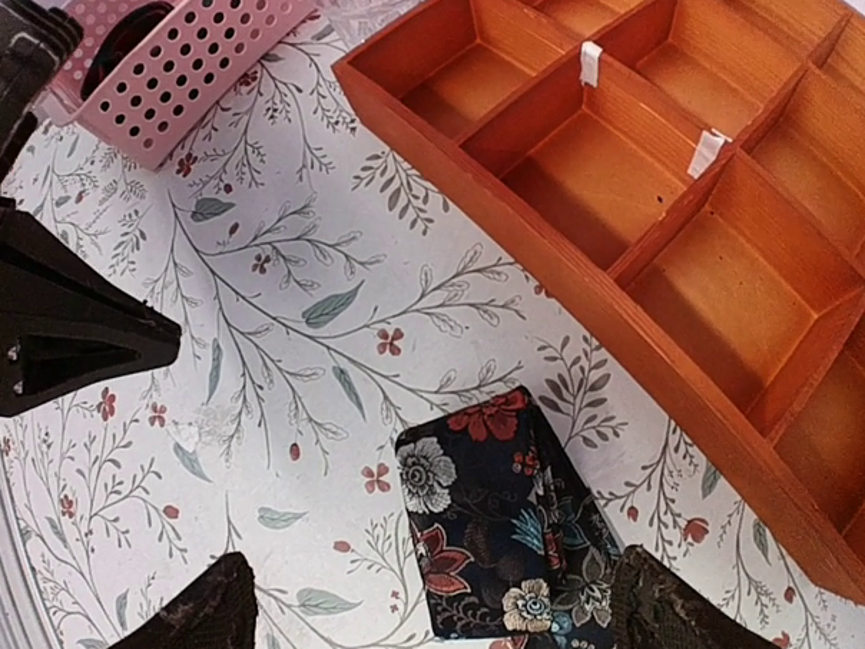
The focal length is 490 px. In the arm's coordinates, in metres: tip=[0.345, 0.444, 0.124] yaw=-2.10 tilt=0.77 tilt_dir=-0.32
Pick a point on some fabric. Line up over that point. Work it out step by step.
Fabric: at (517, 552)
Going straight down, the gripper lands at: (470, 539)
Error right in the image: about 0.016 m
Error up in the image: about -0.006 m
Image right, in the arm's axes = (cos(yaw), sin(yaw)) = (cos(-2.10), sin(-2.10)) = (-0.505, -0.863)
Image up, in the arm's axes = (-sin(yaw), cos(yaw)) = (0.863, -0.505)
Move = error right * image right + error up * image up = 0.016 * (-0.505, -0.863) + (-0.006) * (0.863, -0.505) = (-0.013, -0.011) m
Goal = tip + move = (0.345, 0.444) + (-0.013, -0.011) = (0.332, 0.433) m
Length of the move = sqrt((-0.013)^2 + (-0.011)^2) = 0.017 m
Lined up already (within 0.02 m)? 0.017 < 0.02, so yes
